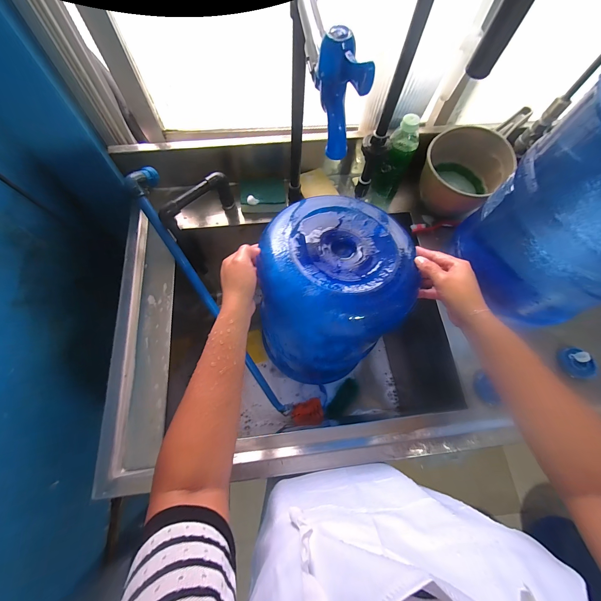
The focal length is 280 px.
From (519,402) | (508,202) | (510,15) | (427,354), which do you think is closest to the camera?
(510,15)

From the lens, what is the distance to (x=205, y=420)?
1.033 ft

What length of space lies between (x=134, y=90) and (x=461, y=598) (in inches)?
33.76

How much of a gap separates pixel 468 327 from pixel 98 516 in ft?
3.007

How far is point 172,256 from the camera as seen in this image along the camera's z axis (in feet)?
1.937

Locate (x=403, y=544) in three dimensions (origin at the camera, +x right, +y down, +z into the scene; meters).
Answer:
(0.085, 0.201, 0.233)

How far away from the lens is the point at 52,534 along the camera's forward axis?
0.589m

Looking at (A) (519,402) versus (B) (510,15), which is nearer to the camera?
(B) (510,15)

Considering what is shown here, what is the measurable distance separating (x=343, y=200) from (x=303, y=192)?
0.185m

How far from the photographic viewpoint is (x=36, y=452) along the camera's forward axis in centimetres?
56.8

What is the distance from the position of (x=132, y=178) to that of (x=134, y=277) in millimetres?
186

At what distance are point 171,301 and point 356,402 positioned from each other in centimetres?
57.3

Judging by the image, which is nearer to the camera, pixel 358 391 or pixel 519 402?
pixel 519 402

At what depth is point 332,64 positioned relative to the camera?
0.726ft

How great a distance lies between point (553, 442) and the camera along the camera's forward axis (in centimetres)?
32.8

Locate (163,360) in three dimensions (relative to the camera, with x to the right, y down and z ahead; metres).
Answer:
(-0.249, 0.110, 0.514)

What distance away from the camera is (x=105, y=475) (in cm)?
44.6

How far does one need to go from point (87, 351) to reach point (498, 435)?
0.889 m

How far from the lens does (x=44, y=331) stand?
585 millimetres

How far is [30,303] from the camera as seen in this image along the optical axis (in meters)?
0.559

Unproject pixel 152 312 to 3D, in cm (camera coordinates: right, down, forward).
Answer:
(-28.7, 2.4, 55.0)

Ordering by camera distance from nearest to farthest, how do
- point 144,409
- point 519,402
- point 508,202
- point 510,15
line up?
point 510,15 → point 519,402 → point 508,202 → point 144,409

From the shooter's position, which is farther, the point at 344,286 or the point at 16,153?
the point at 16,153
